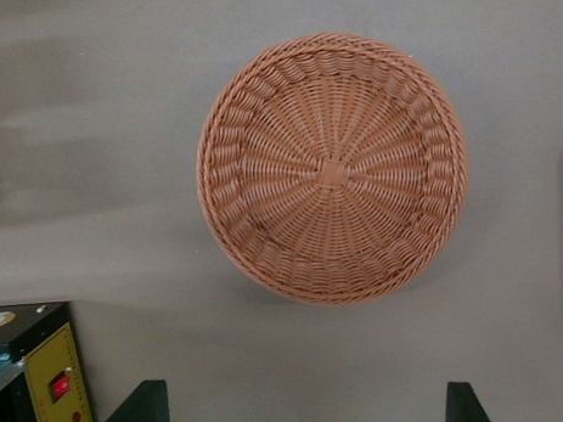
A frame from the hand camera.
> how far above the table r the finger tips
0.420 metres
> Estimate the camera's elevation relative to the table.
0.566 metres
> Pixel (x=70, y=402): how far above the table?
0.047 metres
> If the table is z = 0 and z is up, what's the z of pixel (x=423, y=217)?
0.029 metres
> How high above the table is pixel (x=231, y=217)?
0.034 metres
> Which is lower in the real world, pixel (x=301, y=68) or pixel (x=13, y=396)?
pixel (x=301, y=68)
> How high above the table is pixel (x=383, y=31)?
0.000 metres
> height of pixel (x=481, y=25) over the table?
0.000 metres
